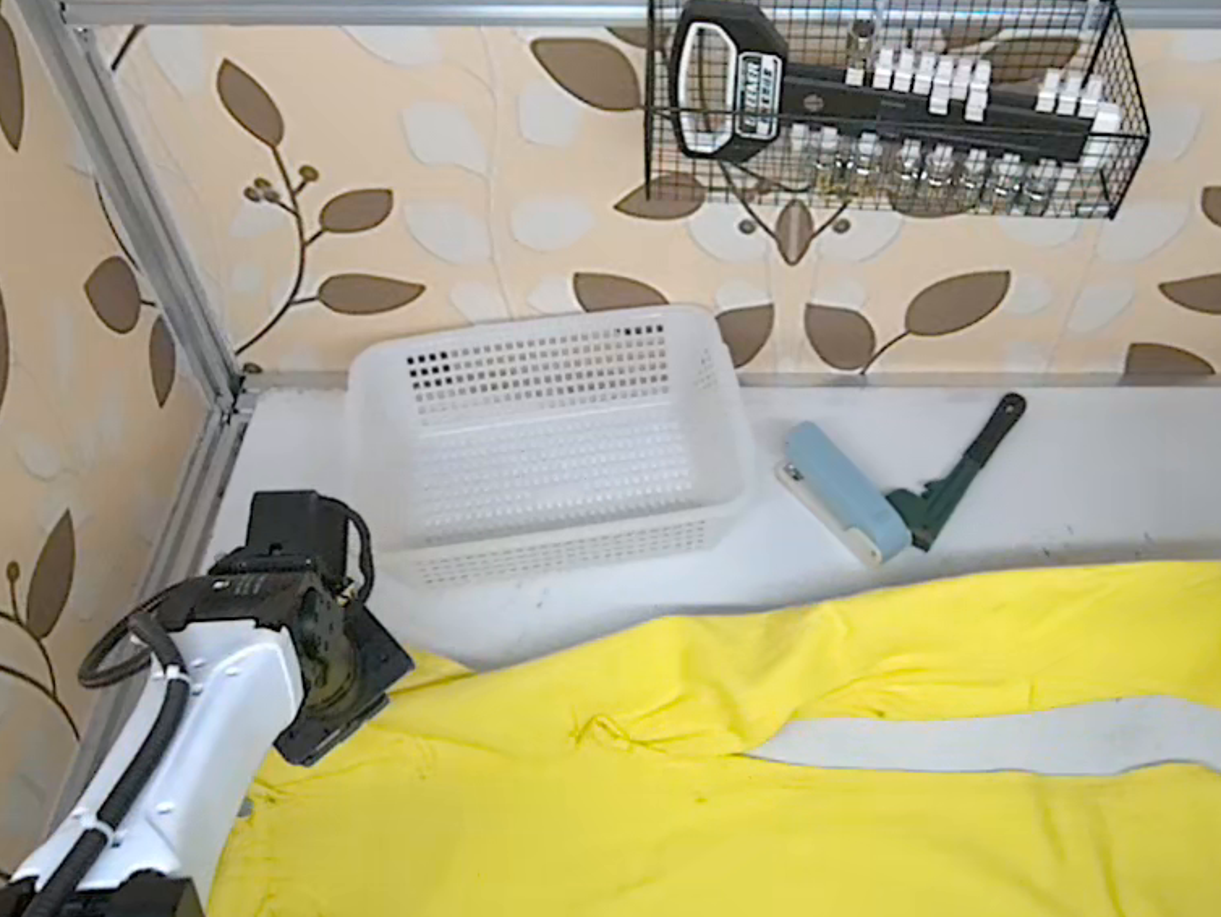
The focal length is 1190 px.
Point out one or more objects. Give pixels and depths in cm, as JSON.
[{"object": "white plastic basket", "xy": [499, 444], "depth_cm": 118.0}, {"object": "black socket set rail", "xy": [736, 86], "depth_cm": 86.5}, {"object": "green pipe wrench", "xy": [928, 507], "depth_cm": 111.5}]
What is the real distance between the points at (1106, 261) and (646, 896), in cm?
72.9
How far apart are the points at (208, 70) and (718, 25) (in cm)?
46.2
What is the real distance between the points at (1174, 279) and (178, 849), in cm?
102.3
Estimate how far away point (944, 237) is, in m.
1.14
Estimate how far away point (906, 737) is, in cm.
95.9
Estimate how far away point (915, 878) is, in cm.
90.5
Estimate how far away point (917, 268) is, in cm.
115.6
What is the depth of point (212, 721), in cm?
53.6
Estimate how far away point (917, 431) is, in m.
1.19
